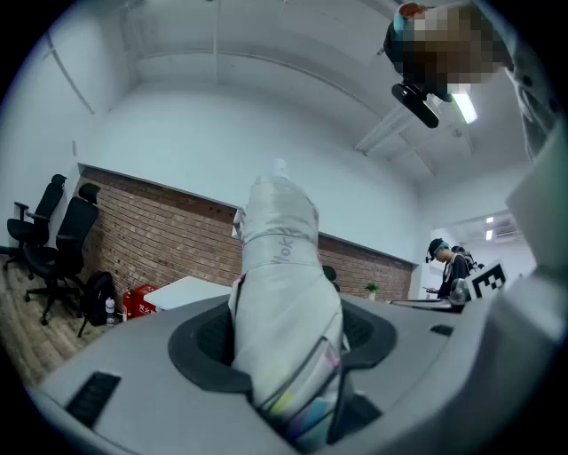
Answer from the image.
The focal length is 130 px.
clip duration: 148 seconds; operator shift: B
More than 400 cm between the camera and the surface at 406,199? Answer: No
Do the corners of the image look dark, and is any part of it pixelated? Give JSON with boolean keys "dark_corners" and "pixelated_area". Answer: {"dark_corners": true, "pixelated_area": true}
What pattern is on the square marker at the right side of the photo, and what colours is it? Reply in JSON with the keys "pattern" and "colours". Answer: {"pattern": "blocky squares, like a printed tracking tag", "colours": ["black", "white"]}
how far the umbrella seen at 282,292 from the surface at 274,133 Answer: Roughly 164.7 cm
Are the camera and the umbrella seen at 282,292 less than 10 cm apart? Answer: Yes
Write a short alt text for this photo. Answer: A wide-angle view from a gripper shows a pale, wrapped-up object standing upright in a room with office chairs and a partly brick wall.
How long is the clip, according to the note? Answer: The clip is 148 seconds long.
